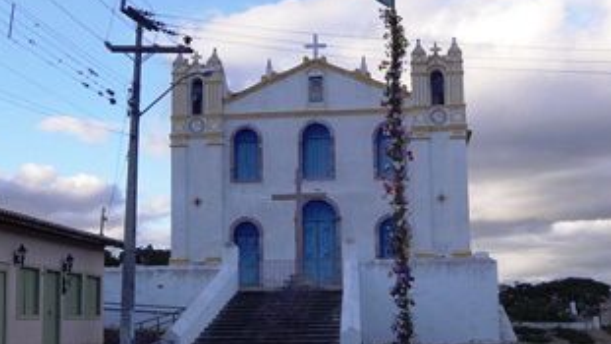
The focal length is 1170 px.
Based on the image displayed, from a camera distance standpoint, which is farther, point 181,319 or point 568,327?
point 568,327

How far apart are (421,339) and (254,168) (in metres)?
9.34

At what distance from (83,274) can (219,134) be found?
12.1 meters

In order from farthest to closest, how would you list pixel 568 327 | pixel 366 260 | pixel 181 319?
pixel 568 327, pixel 366 260, pixel 181 319

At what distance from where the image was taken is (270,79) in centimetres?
4040

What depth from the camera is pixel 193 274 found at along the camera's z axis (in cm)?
3547

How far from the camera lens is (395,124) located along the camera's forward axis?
776 inches

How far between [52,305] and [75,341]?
195 centimetres

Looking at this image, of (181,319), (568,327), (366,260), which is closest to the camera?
(181,319)

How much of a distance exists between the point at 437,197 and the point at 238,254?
22.1ft

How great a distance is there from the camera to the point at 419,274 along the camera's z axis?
3423 cm

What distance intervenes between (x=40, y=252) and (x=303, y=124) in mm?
15969

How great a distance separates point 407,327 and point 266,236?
63.9ft

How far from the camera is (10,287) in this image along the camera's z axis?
75.5 feet

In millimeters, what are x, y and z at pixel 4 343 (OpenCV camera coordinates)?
(-5768, 3281, 22598)

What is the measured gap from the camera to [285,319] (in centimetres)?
3202

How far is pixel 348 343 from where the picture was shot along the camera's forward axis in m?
28.1

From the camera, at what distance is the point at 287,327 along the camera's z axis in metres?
31.0

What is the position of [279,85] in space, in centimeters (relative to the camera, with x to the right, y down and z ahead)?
(-88, -297, 4033)

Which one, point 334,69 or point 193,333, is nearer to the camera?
point 193,333

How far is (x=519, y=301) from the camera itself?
6620cm

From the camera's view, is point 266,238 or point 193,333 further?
point 266,238

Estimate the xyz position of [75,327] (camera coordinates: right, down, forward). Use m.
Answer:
(-5.39, 3.64, 27.61)
